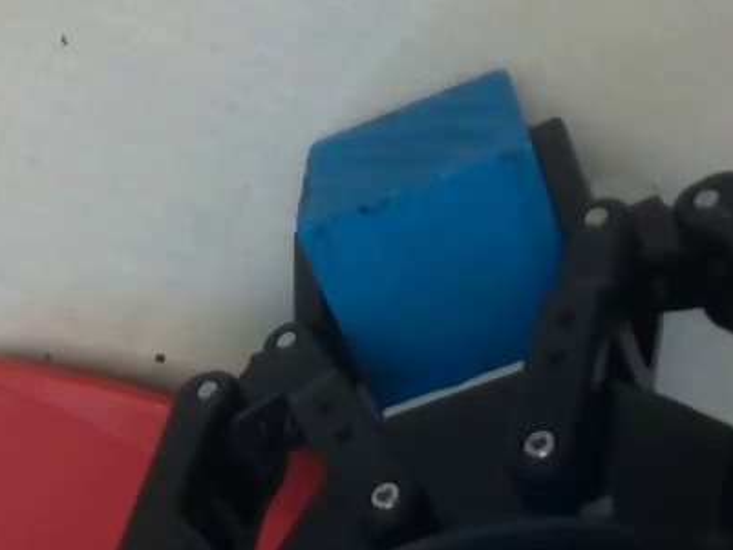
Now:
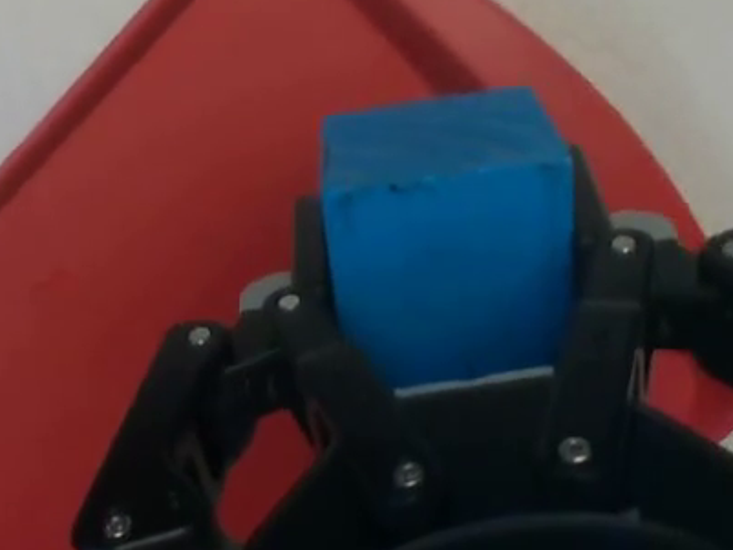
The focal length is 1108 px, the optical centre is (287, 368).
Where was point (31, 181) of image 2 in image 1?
out of view
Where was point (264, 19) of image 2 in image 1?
[11, 453]
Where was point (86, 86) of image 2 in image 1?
out of view
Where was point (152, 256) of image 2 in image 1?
out of view
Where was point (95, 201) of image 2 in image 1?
out of view
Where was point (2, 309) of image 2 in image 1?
out of view
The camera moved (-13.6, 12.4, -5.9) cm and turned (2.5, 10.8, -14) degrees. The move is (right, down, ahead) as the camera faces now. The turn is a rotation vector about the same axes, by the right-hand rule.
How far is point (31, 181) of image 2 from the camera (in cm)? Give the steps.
In image 1: out of view, so can't triangulate
Depth ≈ 38.4 cm
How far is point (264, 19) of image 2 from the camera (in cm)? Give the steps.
In image 1: (11, 453)
Lens distortion: small
With the camera's turn undone = (11, 453) rotated by (-2.5, -10.8, 14) degrees = (-244, 408)
Disparity in x = -244 - 264 = -508 px
Pixels from centre = -244 - 287 = -531 px
Depth = (focal length * move right - pixels from centre * move ahead) / disparity = (1108 * (-13.6) - (-531) * (-5.9)) / (-508) = (-15068.8 - 3132.9) / (-508) = -18201.7 / (-508) = 35.8 cm
